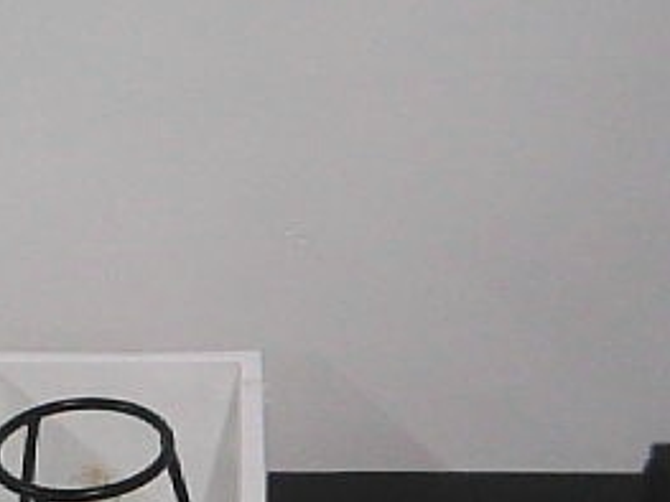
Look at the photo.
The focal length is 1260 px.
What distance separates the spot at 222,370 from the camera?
26.4 inches
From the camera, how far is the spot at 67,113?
27.0 inches
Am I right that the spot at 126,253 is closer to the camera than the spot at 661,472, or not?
nope
